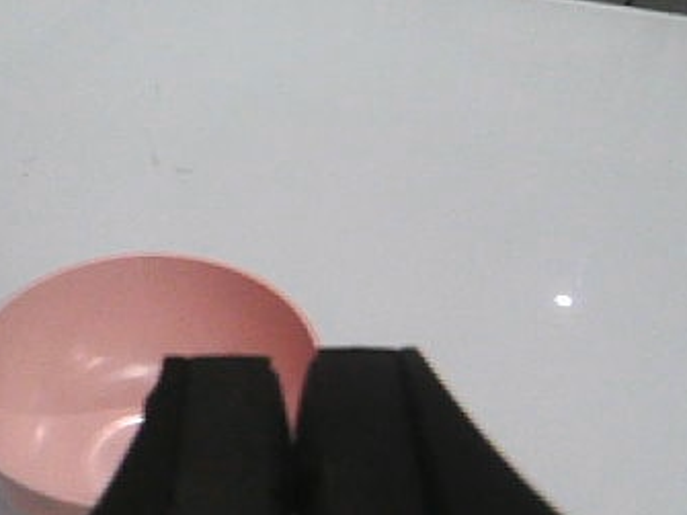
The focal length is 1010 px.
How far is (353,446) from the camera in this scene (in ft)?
0.33

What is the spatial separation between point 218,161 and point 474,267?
17.0 cm

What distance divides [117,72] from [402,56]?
214mm

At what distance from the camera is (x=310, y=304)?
0.51 m

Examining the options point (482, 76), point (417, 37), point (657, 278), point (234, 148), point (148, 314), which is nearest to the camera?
point (148, 314)

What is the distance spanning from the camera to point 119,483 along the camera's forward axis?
0.09 meters

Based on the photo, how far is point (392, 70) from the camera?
0.73 metres

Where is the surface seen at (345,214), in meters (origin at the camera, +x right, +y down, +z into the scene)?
(0.001, -0.024, 0.573)

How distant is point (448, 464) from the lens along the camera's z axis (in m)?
0.09

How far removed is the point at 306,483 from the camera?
9.9 cm

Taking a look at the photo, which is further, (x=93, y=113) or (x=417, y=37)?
(x=417, y=37)

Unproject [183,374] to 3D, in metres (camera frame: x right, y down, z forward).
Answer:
(-0.017, 0.013, 0.110)

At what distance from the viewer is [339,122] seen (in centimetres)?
66.3

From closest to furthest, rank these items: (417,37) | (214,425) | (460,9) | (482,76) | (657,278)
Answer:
(214,425), (657,278), (482,76), (417,37), (460,9)

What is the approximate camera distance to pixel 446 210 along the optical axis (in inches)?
23.09

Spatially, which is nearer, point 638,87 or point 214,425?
point 214,425

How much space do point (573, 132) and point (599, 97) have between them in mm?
63

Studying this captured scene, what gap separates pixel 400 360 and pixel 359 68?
632 mm

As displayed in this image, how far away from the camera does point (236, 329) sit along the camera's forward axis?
0.43m

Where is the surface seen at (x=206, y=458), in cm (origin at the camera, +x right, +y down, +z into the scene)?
(-1.3, 1.9, 9.6)

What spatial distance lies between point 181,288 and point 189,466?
34.0 cm

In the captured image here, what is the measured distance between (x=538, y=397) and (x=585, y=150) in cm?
23.9

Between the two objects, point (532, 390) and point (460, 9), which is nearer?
point (532, 390)
